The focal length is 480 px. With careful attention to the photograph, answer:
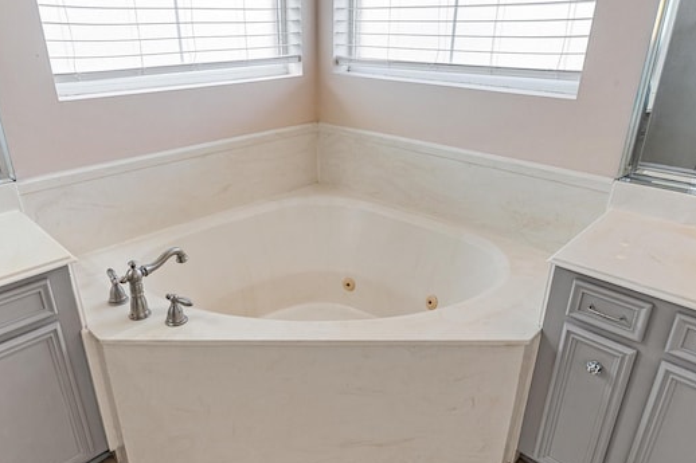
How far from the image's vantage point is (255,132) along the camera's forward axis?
2.26 metres

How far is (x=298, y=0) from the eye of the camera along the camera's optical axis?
2.25m

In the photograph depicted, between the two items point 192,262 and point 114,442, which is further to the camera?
point 192,262

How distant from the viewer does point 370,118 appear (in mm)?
2293

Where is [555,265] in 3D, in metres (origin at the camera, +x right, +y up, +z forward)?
(0.57, -0.09, 1.37)

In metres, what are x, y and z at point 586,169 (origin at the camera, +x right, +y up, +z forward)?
(0.83, 0.22, 1.74)

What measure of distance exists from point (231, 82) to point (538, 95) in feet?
4.12

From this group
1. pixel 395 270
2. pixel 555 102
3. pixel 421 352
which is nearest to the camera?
pixel 421 352

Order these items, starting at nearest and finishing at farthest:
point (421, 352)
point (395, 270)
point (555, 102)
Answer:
point (421, 352), point (555, 102), point (395, 270)

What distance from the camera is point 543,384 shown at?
1.49 m

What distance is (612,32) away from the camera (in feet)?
5.18

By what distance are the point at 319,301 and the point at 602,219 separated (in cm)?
129

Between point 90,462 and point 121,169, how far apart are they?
103cm

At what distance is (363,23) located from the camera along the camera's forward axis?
88.3 inches

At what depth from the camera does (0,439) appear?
1293mm

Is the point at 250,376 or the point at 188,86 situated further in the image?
the point at 188,86

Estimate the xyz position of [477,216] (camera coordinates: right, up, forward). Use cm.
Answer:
(54, 6, 207)

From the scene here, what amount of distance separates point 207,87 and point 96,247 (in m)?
0.80

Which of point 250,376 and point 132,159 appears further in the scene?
point 132,159

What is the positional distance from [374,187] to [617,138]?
1.06 metres

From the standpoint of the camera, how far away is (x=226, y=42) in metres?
2.09

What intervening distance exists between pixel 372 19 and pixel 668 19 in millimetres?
1152

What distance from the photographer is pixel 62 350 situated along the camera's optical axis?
4.44ft
